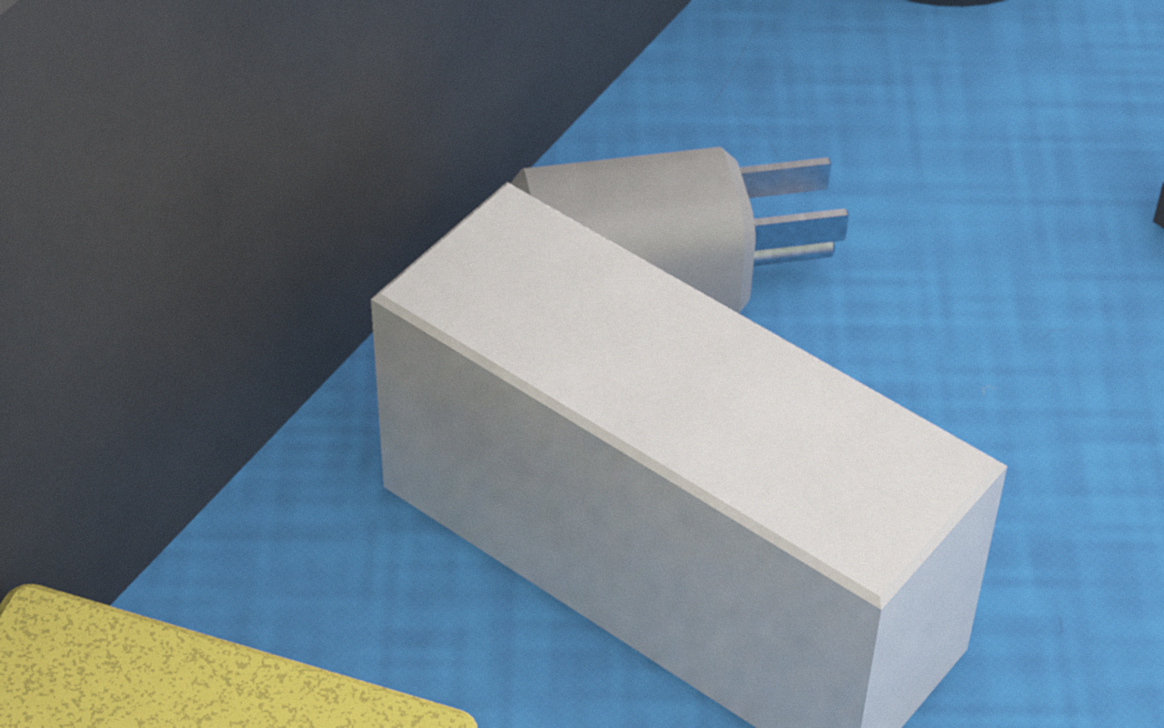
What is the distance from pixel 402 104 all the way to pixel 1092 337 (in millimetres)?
127

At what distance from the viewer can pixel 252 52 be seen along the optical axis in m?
0.37

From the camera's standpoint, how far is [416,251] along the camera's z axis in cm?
44.3

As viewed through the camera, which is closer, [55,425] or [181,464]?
[55,425]

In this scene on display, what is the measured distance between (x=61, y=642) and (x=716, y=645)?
0.315 feet

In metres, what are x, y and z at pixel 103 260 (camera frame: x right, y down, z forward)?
(-0.067, -0.014, 0.357)

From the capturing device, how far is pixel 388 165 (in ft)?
1.38

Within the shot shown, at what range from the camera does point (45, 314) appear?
0.35 m

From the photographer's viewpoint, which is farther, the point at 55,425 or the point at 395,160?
the point at 395,160

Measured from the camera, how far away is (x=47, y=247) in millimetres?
344

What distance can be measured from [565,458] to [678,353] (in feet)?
0.07

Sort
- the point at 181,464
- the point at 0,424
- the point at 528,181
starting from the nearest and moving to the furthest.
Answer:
the point at 0,424
the point at 181,464
the point at 528,181

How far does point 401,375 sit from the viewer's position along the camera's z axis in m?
0.39

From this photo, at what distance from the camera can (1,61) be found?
31.8 centimetres

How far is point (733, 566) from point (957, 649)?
4.8 cm

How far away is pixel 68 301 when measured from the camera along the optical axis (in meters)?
0.35

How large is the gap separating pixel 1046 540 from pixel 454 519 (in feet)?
0.32

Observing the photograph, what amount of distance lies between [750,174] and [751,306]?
0.02 m

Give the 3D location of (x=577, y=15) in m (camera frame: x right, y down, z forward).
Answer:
(-0.001, -0.063, 0.459)

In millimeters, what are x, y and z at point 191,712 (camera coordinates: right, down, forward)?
(-54, 48, 353)

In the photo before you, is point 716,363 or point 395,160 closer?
point 716,363

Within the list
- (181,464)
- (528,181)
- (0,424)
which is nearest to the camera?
(0,424)

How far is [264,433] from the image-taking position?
0.42 m
